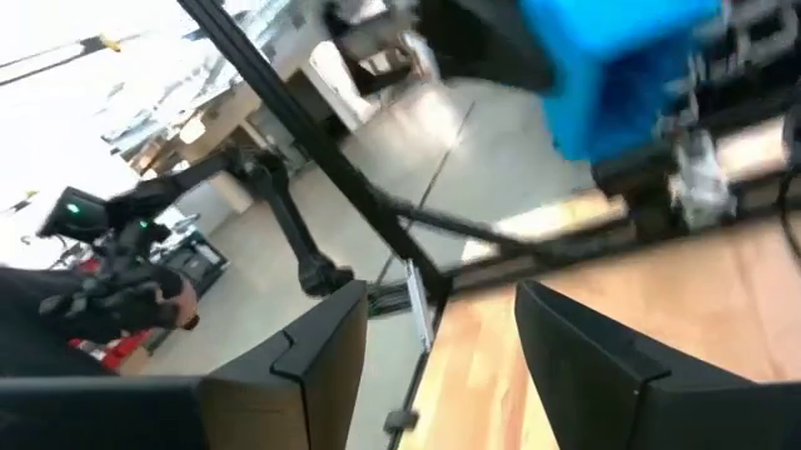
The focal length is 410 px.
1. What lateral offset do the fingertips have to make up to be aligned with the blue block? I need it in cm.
right 4.6
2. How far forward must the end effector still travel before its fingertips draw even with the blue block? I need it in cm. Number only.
2.1
